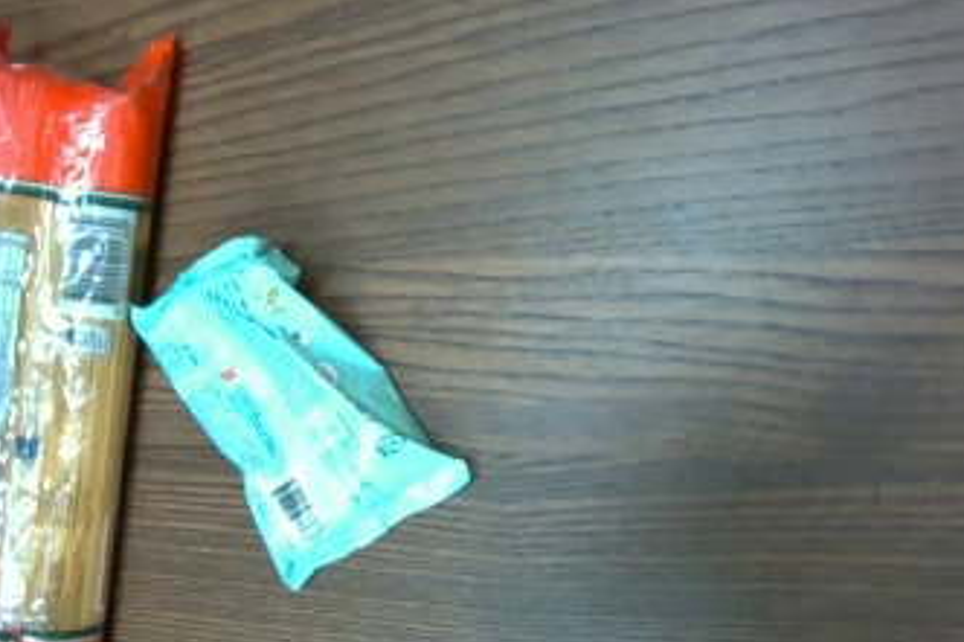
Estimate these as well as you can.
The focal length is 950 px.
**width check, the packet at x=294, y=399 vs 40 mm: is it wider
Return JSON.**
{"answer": true}

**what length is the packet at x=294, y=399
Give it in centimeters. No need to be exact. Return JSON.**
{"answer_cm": 12}

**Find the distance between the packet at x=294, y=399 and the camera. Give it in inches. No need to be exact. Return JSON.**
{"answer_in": 14}

